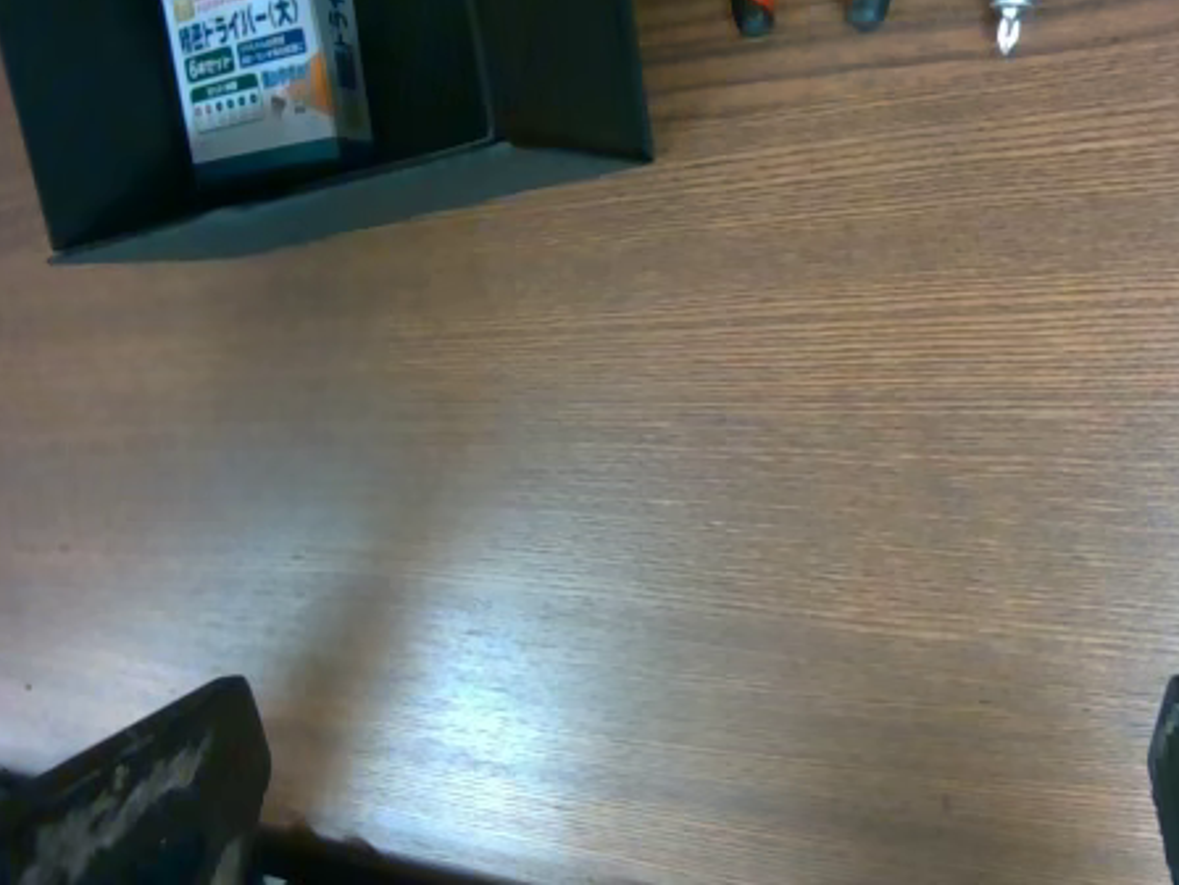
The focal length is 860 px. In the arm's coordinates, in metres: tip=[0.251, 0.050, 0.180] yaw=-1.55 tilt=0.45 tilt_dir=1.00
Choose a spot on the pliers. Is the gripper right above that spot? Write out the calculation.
Pliers: at (746, 19)
Going straight down, the gripper lands at: (944, 418)
Gap right in the picture ≈ -0.064 m
Gap up in the picture ≈ 0.121 m
Picture right, in the arm's axes = (cos(yaw), sin(yaw)) = (cos(-1.55), sin(-1.55)) = (0.021, -1.000)
Picture up, in the arm's axes = (-sin(yaw), cos(yaw)) = (1.000, 0.021)
Move = gap right × picture right + gap up × picture up = -0.064 × (0.021, -1.000) + 0.121 × (1.000, 0.021) = (0.120, 0.067) m
New position = tip + move = (0.251, 0.050) + (0.120, 0.067) = (0.371, 0.117) m
Length of the move = √(0.120² + 0.067²) = 0.137 m
Lined up (within 0.02 m)? 0.137 ≥ 0.02, so no
